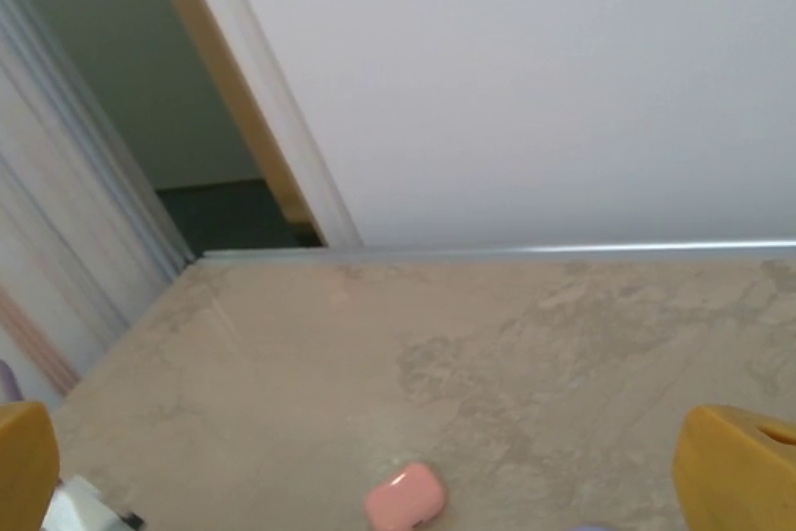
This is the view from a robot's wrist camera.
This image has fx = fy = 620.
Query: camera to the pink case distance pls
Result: 46.1 cm
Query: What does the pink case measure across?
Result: 3.9 cm
